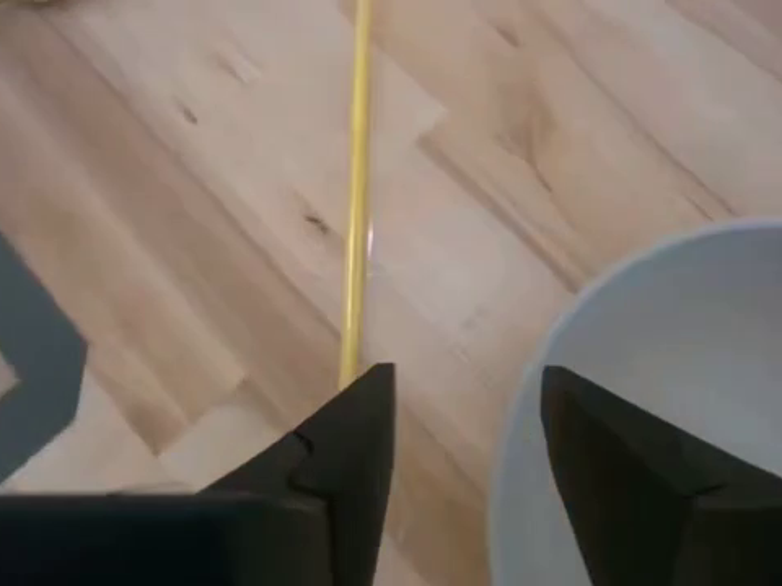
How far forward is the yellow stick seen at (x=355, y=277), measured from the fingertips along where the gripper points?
The yellow stick seen at (x=355, y=277) lies ahead of the gripper tips, along the gripper axis, by 10.8 cm.
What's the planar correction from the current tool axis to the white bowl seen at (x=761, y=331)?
To line the gripper up with the white bowl seen at (x=761, y=331) in its own frame, it should move 12.6 cm right and 3.0 cm down.
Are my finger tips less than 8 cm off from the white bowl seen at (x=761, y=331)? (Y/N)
N
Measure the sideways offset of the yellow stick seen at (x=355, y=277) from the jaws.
For the fingers to line up with the yellow stick seen at (x=355, y=277), the hand should shift 3.7 cm left.
